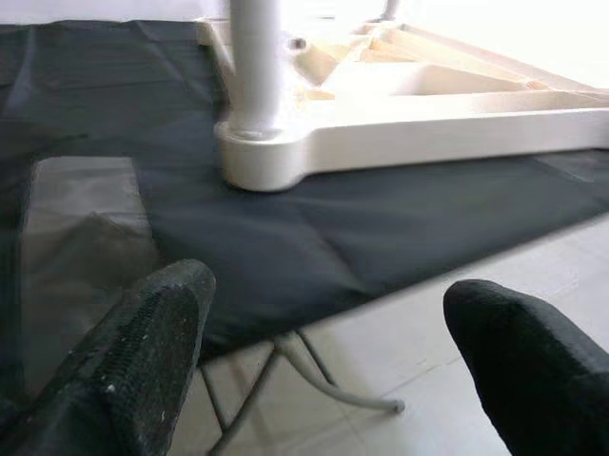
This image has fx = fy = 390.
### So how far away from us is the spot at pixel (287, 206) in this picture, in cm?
21.8 cm.

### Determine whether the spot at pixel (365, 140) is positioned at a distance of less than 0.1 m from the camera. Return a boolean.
False

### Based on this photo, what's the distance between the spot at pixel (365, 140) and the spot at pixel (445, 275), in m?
0.094 m.

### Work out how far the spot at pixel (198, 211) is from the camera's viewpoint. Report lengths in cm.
20.3 cm.

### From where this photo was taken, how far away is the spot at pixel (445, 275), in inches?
7.6 in.

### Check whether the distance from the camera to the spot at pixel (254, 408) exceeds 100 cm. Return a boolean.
False

